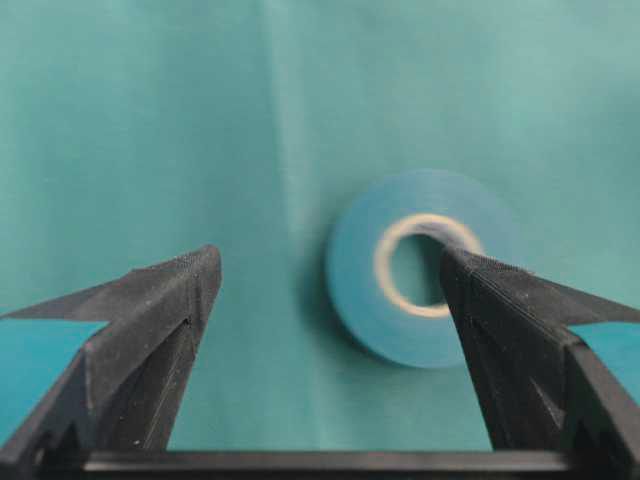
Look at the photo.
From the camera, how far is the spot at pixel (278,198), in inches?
Roughly 9.6 inches.

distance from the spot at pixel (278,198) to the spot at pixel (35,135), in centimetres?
Roughly 9.8 centimetres.

